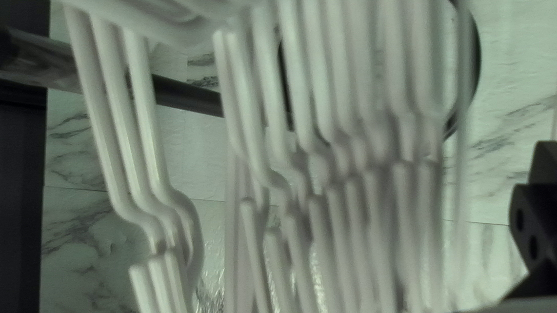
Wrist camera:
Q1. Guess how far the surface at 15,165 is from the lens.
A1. 25.9 in

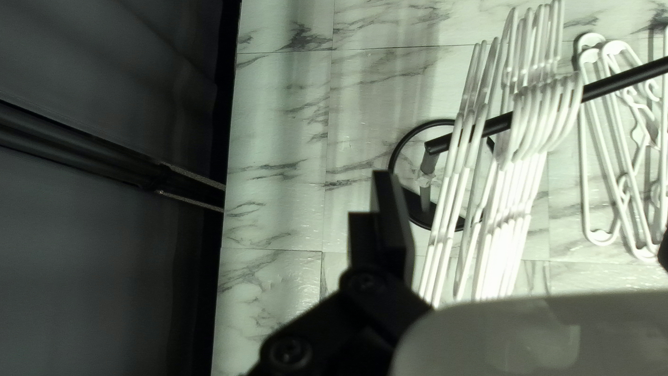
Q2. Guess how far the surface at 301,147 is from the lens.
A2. 28.8 in

